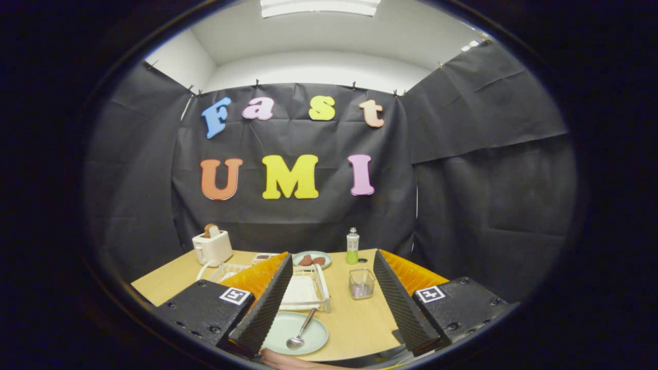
Q: What distance separates the spot at (x=323, y=215) from the camera? (Unit: m) Format: JSON
A: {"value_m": 0.954}
Q: The spot at (x=392, y=144) or the spot at (x=235, y=166), farther from camera? Format: JSON
A: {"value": "spot at (x=392, y=144)"}
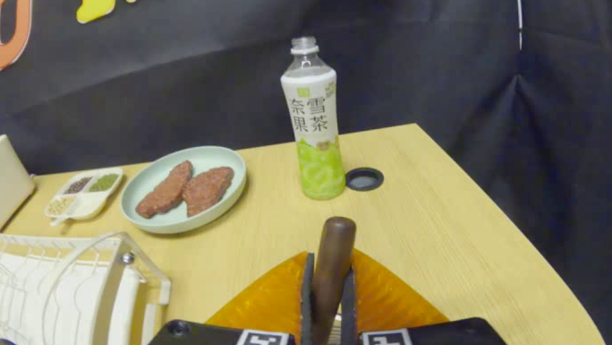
Q: What distance separates the green drink bottle near (x=313, y=124) from the camera? (Unit: m) Format: JSON
A: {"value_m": 0.279}
Q: The pale green plate near (x=141, y=205) or the table near (x=463, y=241), farther from camera? Format: JSON
A: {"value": "pale green plate"}
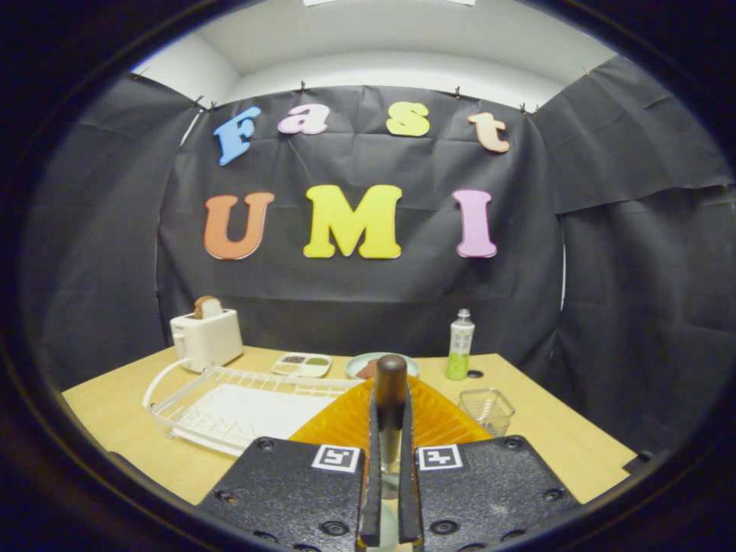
Q: What distance separates the spot at (x=457, y=119) from the camera? (Unit: m) Format: JSON
A: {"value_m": 0.806}
Q: The spot at (x=230, y=435) or the spot at (x=340, y=204), farther from camera? Format: JSON
A: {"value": "spot at (x=340, y=204)"}
